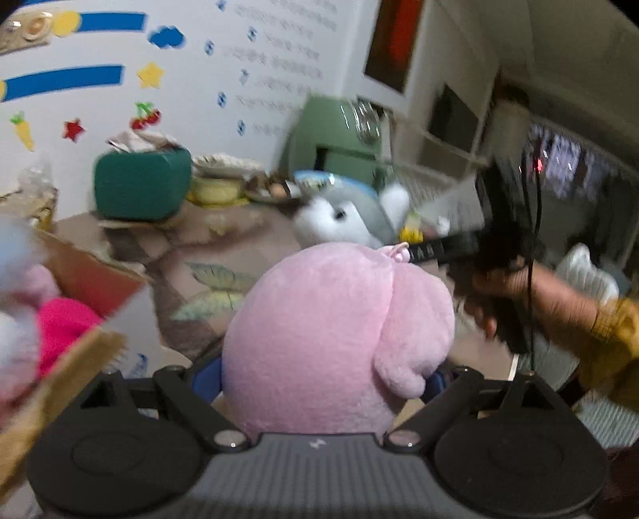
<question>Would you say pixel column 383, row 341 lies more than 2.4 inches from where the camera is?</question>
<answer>yes</answer>
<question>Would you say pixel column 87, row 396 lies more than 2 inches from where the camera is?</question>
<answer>yes</answer>
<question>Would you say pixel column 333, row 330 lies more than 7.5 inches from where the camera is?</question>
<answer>no</answer>
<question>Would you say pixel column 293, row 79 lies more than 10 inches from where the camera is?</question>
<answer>yes</answer>
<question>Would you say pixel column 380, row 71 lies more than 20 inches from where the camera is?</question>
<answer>yes</answer>
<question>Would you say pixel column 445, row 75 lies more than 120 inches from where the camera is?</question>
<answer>no</answer>
